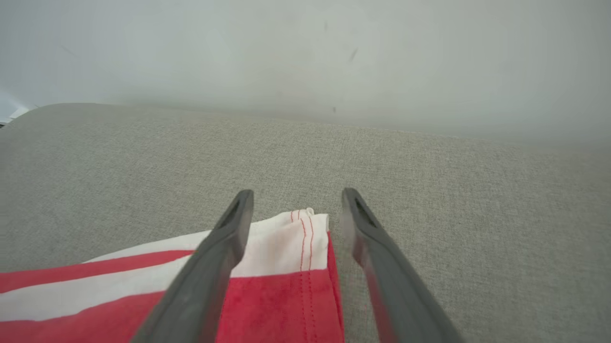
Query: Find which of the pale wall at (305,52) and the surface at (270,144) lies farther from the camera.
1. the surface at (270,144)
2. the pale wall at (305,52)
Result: 2.
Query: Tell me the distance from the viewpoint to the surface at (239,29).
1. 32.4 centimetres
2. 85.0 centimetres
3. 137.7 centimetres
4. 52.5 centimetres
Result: 1.
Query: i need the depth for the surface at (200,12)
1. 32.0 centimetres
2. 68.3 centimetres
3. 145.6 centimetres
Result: 1.
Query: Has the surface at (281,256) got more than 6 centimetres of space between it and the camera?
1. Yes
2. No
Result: 1.
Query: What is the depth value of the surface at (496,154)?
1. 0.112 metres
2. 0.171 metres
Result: 2.
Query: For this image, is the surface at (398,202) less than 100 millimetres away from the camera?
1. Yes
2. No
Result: 2.
